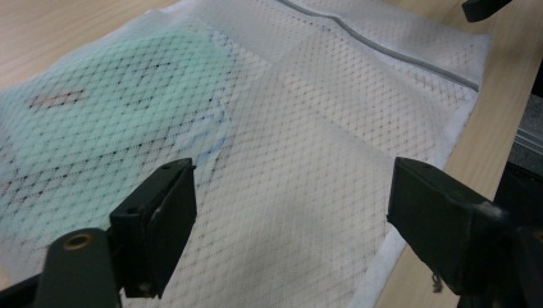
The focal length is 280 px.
further back: the spot at pixel (470,131) or the spot at pixel (483,41):
spot at pixel (483,41)
depth separation the spot at pixel (105,119) to the spot at pixel (251,48) (millimetres):
59
the spot at pixel (418,18) observed depth (millimetres):
301
the spot at pixel (96,36)–the spot at pixel (465,227) distance (millimetres):
306
estimated 3D distance, the spot at pixel (105,119) to the spot at pixel (251,48) (millimetres):
134
camera-nearest of the spot at pixel (465,227) and the spot at pixel (96,36):
spot at pixel (465,227)
the spot at pixel (418,18) distance from the spot at pixel (483,41) (millimetres):
69
